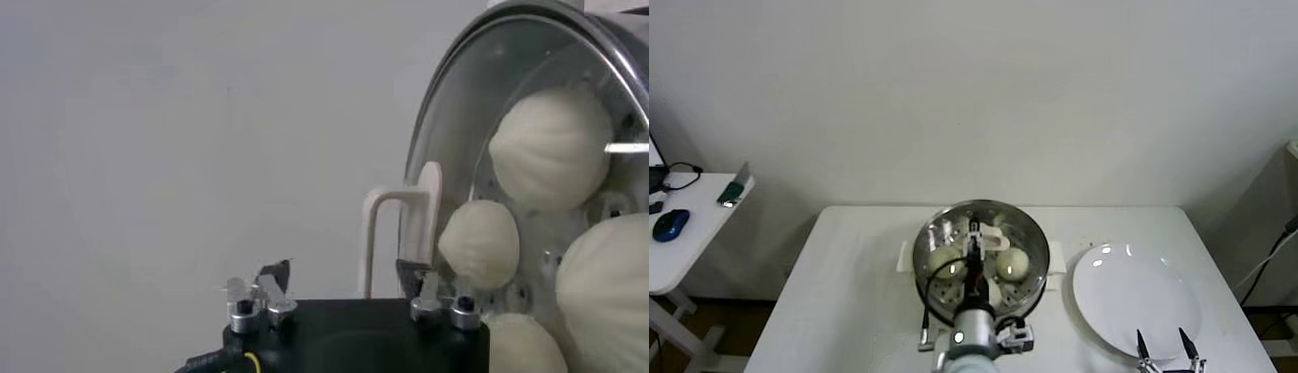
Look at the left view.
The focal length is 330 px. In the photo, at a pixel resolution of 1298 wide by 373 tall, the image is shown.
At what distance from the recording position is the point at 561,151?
202 millimetres

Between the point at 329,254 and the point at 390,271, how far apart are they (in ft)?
0.358

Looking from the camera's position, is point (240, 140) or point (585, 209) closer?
point (585, 209)

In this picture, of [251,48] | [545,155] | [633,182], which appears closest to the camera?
[633,182]

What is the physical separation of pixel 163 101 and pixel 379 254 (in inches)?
16.82

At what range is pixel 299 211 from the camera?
0.548 meters

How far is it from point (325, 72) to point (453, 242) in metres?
0.348

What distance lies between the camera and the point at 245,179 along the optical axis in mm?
539

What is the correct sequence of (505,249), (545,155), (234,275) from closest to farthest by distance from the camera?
(545,155) → (505,249) → (234,275)

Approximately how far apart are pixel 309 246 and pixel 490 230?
0.337m

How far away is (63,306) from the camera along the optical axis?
563mm

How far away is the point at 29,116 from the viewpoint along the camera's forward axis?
0.529 meters

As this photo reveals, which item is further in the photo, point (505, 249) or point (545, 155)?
point (505, 249)

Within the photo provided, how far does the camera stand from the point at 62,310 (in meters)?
0.564

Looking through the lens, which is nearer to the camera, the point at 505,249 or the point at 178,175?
the point at 505,249

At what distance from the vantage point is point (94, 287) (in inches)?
22.06

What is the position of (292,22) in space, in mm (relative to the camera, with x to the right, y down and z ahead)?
(-55, -259, 516)

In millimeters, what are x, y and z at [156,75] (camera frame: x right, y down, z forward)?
(-269, -179, 520)

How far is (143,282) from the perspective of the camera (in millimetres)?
560

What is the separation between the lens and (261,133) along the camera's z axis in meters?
0.532

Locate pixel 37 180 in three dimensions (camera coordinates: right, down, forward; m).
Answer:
(-0.477, -0.016, 0.542)

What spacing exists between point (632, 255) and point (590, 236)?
0.021 m

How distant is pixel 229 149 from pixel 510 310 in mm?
434
